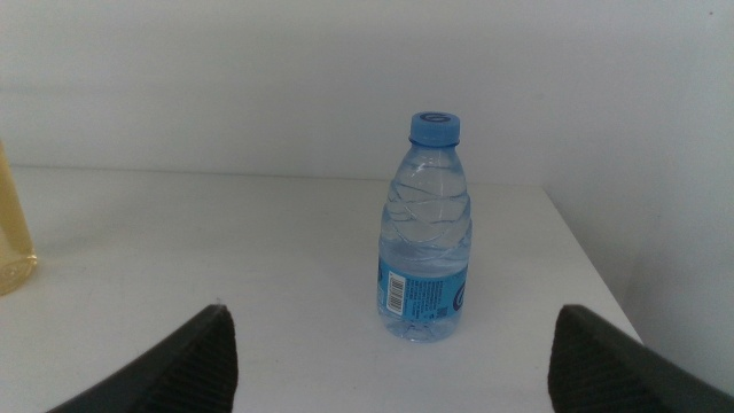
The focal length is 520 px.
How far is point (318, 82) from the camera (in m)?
0.58
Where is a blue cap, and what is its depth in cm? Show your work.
Pixel: (434, 125)
Edge pixels: (410, 127), (459, 131)
Size in the image = sqrt((459 - 410)**2 + (131 - 127)**2) = 49 px
True size ~ 3.1 cm
Depth = focal length * true size / size in the image = 520 * 3.1 / 49 = 32.9 cm
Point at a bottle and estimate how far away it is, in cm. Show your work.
Pixel: (427, 211)
Edge pixels: (413, 341), (439, 113)
Size in the image = sqrt((439 - 413)**2 + (341 - 113)**2) = 229 px
True size ~ 16.4 cm
Depth = focal length * true size / size in the image = 520 * 16.4 / 229 = 37.2 cm
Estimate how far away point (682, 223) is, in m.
0.56
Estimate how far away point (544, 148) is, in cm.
61.3
